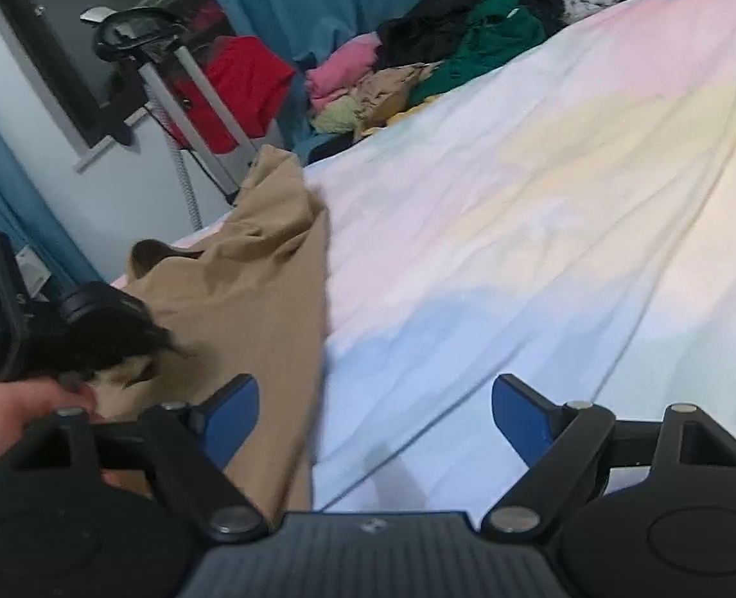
Less than 17 centimetres from the camera: is that where the bed near (592, 178) is?
no

Tell me how far into the scene the spot at (46, 255) sits, measured from the camera. Report lengths in cm.
~165.6 centimetres

hey which is further back, the spot at (515, 81) or the spot at (685, 354)
the spot at (515, 81)

